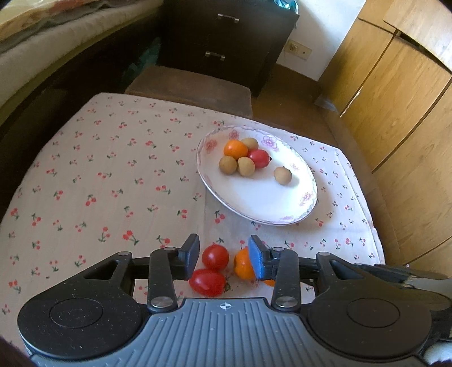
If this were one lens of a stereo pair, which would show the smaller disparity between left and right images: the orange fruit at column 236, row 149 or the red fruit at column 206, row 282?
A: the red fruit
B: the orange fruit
B
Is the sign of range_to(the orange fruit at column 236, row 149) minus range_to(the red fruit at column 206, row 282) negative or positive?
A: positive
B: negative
A
